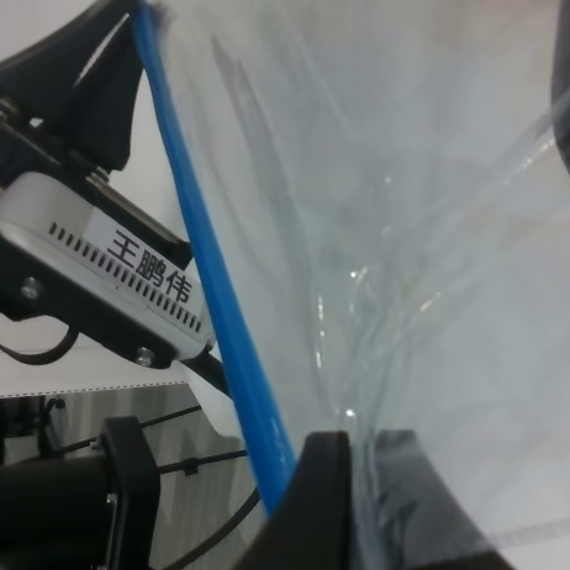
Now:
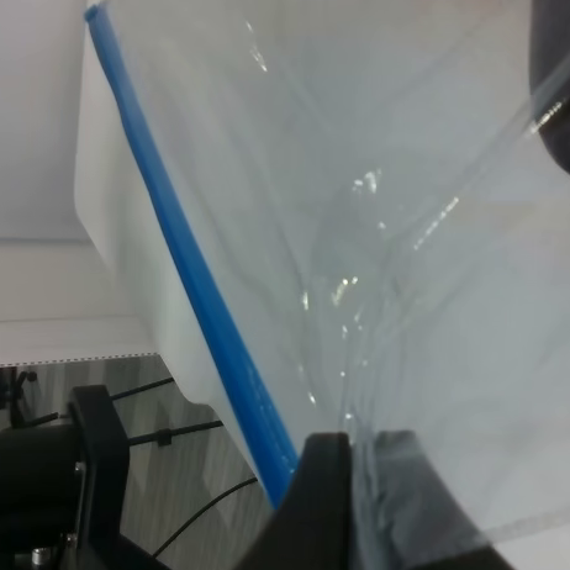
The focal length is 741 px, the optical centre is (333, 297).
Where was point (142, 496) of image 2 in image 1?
[167, 525]
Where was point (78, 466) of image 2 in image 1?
[109, 498]
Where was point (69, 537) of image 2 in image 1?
[99, 569]
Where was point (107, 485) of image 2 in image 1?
[138, 517]
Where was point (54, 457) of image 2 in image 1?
[86, 488]
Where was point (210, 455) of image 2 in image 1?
[235, 485]
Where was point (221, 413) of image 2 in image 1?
hidden
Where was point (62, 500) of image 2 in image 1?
[93, 531]
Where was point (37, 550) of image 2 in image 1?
out of view
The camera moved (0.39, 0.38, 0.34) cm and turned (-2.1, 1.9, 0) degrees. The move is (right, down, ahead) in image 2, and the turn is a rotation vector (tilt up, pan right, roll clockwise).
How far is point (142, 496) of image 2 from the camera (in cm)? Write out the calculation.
In image 1: (167, 525)
Lens distortion: small
Corrected for the turn = (167, 525) rotated by (2.1, -1.9, 0) degrees = (143, 497)
Shift in x = 143 - 142 = 1 px, too small to triangulate
Depth by eye ≈ 353.0 cm
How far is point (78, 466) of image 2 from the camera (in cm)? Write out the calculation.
In image 1: (109, 498)
Lens distortion: small
Corrected for the turn = (109, 498) rotated by (2.1, -1.9, 0) degrees = (84, 471)
Shift in x = 84 - 78 = 6 px, too small to triangulate
Depth by eye ≈ 60.1 cm
